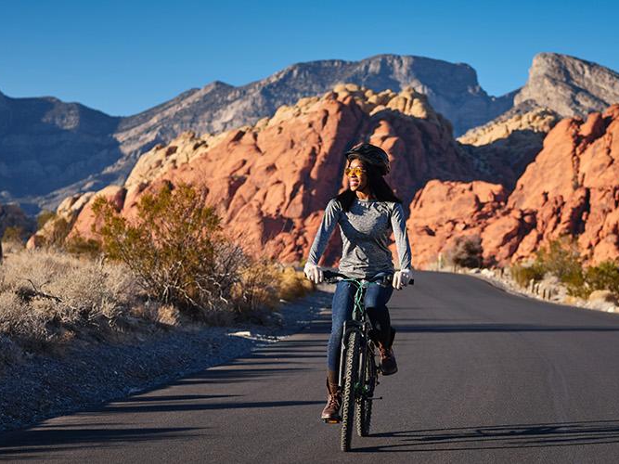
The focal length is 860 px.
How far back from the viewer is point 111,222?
749 inches

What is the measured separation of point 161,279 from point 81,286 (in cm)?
367

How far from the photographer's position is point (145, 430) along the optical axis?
7089 mm

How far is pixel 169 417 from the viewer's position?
7.68m

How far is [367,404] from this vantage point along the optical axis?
6691 millimetres

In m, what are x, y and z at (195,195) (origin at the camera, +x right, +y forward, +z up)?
(-2.54, 19.83, 0.83)

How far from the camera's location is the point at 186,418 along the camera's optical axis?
763 centimetres

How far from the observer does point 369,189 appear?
267 inches

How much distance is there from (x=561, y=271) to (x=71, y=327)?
4366 cm

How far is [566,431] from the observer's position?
6.82 m

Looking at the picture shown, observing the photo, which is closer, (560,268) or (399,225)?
(399,225)

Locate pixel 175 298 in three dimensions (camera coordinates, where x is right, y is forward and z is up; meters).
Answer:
(-2.72, 18.14, -1.37)

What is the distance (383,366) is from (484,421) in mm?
1205

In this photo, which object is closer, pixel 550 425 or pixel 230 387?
pixel 550 425

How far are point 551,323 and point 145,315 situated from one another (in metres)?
10.5

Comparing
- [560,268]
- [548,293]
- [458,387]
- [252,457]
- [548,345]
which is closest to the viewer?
[252,457]

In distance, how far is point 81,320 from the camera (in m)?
12.8

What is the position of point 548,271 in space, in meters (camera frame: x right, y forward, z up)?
(15.04, 52.89, -2.49)

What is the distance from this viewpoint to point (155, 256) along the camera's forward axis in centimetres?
1867

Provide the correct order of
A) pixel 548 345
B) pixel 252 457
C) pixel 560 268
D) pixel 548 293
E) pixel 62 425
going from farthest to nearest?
pixel 560 268 → pixel 548 293 → pixel 548 345 → pixel 62 425 → pixel 252 457

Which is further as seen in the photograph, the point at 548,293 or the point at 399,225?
the point at 548,293

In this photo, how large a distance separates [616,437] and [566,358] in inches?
235

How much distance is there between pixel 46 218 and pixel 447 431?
72027mm
